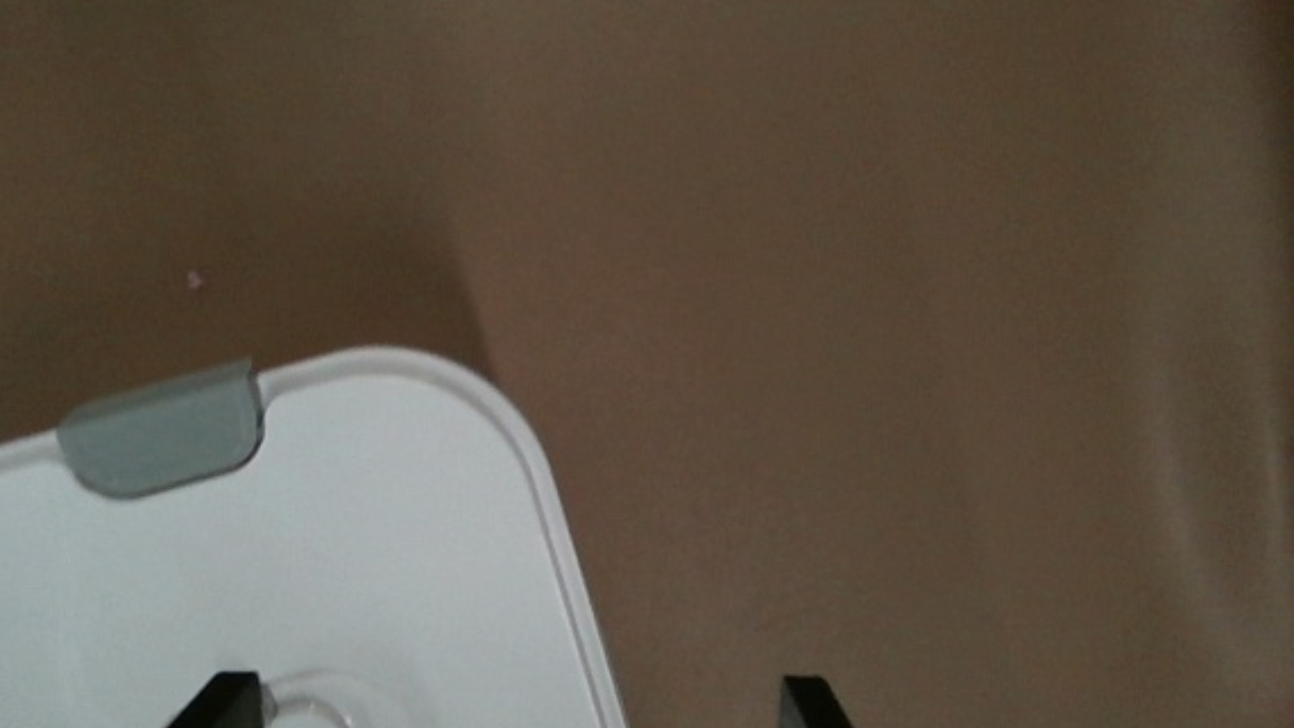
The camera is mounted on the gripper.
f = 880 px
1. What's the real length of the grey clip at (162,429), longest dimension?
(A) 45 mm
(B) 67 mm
(B)
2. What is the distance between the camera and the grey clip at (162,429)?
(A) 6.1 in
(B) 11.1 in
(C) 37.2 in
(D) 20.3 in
(B)
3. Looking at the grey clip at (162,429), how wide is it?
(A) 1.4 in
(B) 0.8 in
(A)
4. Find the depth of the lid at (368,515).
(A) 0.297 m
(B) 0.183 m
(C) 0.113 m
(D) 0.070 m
(A)
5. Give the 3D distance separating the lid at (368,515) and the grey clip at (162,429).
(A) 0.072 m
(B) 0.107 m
(A)
